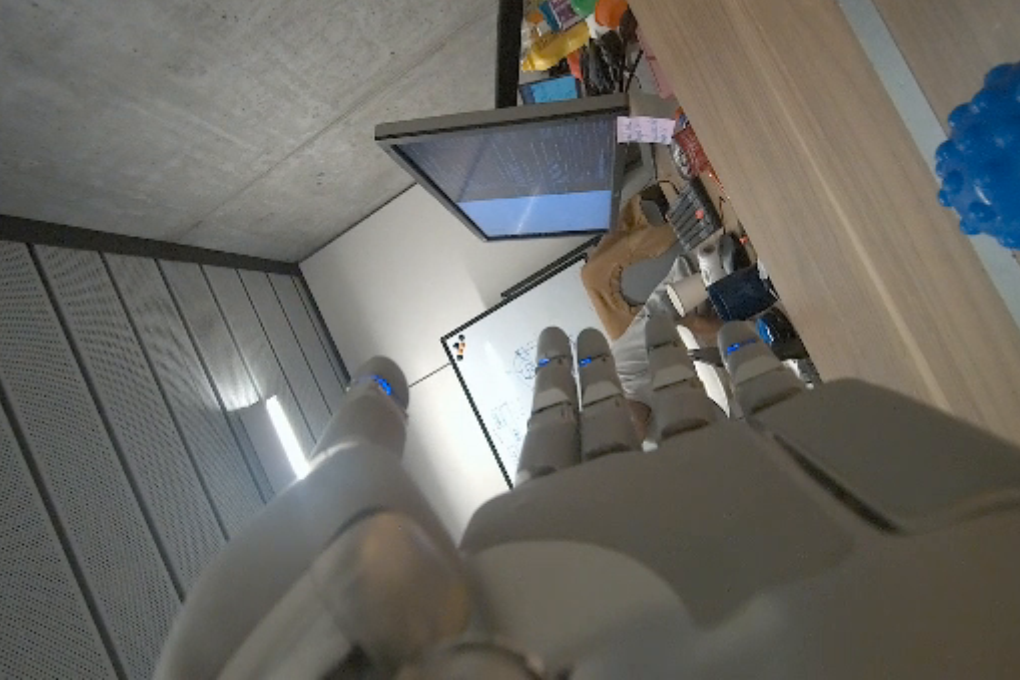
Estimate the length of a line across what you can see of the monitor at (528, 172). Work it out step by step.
Physical size: about 36.6 cm
Endpoints: (422, 186), (624, 161)
Size in the image = sqrt((624 - 422)^2 + (186 - 161)^2) = 204 px
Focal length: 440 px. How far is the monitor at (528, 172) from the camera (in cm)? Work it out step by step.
Depth = focal length * physical size / size in the image = 440 * 36.6 / 204 = 78.9 cm
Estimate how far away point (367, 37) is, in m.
1.380
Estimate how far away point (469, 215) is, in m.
1.035
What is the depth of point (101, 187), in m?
1.388
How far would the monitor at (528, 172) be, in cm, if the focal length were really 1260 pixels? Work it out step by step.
Depth = focal length * physical size / size in the image = 1260 * 36.6 / 204 = 226.1 cm
